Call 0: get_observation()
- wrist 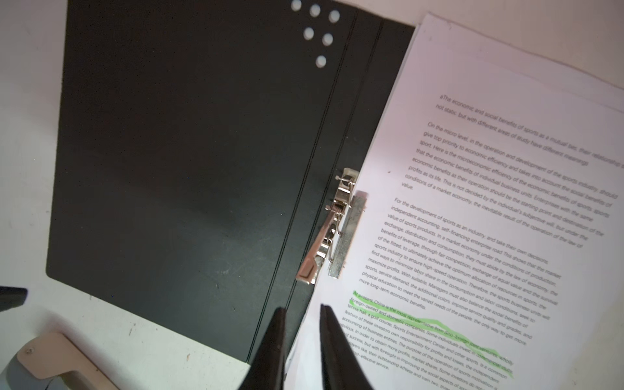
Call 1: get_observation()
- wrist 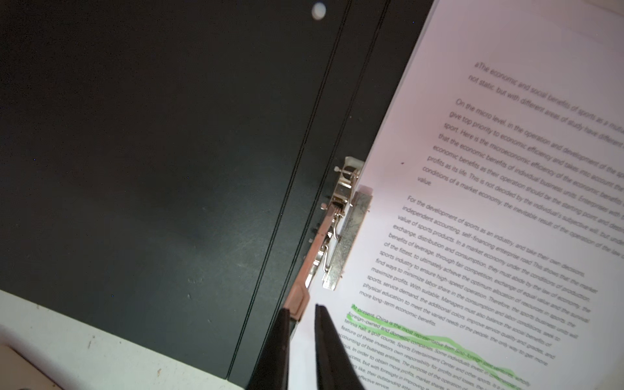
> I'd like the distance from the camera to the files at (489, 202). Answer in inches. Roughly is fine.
6 in
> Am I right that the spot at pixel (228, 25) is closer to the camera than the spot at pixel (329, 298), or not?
yes
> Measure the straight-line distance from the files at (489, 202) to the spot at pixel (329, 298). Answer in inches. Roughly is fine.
5 in
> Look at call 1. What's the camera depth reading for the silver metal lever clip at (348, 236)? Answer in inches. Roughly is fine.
6 in
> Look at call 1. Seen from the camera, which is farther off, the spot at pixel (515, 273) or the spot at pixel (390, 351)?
the spot at pixel (390, 351)
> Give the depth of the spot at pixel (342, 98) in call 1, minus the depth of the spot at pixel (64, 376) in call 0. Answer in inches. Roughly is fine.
-4 in
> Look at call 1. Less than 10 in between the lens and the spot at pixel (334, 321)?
yes
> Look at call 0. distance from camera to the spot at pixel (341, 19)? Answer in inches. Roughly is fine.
7 in
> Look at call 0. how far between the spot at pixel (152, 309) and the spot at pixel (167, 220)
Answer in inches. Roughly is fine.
4 in
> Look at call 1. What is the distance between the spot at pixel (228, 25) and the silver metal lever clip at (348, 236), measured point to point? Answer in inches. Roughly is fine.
6 in
